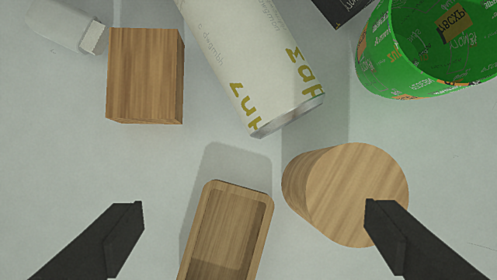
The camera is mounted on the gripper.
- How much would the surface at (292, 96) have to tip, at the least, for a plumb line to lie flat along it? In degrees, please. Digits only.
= 86
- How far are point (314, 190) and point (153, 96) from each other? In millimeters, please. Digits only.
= 115
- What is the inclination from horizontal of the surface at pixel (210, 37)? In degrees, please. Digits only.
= 49
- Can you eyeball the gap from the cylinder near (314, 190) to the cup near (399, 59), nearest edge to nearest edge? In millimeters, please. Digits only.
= 43
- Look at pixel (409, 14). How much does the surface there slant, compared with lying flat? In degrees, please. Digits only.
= 77
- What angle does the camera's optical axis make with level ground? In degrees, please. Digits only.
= 85
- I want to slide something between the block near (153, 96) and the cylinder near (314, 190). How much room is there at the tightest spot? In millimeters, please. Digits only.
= 77
